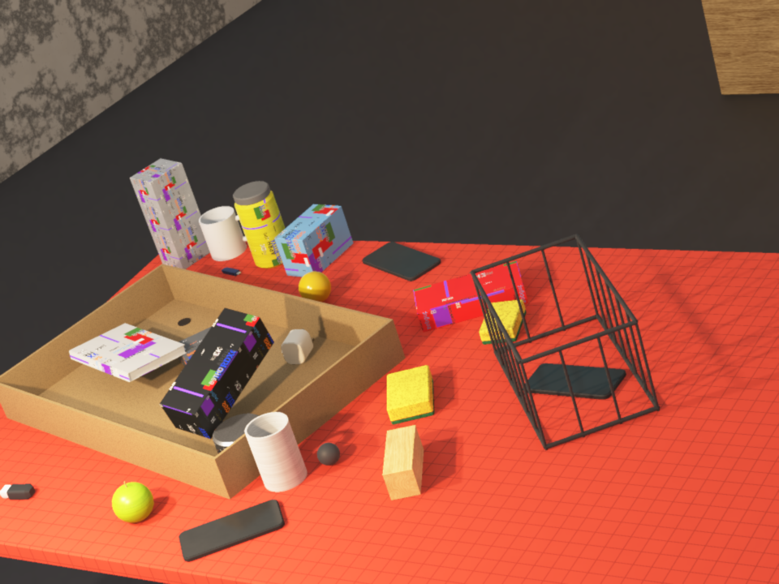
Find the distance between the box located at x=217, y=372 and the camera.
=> 3.00m
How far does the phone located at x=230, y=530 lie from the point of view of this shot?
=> 2.81m
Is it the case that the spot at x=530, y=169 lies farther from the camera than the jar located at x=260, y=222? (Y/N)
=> Y
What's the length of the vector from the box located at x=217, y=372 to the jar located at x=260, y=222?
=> 0.54m
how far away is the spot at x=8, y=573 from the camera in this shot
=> 4.05m
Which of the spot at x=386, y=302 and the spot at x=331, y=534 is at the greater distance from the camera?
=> the spot at x=386, y=302
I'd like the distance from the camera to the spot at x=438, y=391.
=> 3.00m
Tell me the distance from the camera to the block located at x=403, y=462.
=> 2.76m
